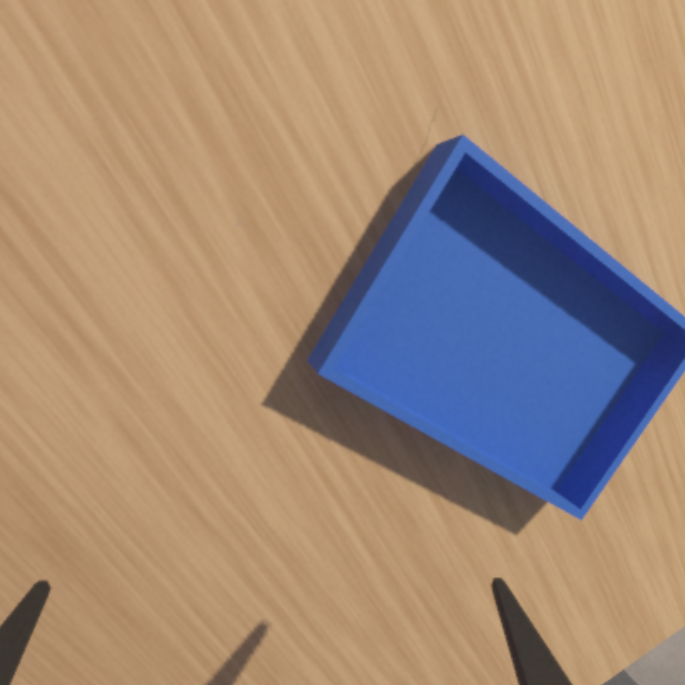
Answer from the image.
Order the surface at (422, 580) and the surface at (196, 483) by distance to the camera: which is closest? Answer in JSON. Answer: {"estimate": "surface at (196, 483)"}
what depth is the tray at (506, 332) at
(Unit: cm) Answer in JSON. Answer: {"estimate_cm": 16.6}
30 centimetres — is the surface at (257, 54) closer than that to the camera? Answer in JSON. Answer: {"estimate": true}
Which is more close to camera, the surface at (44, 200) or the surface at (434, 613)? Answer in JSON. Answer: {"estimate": "surface at (44, 200)"}
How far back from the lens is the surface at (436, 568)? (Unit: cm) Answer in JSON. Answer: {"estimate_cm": 18.1}
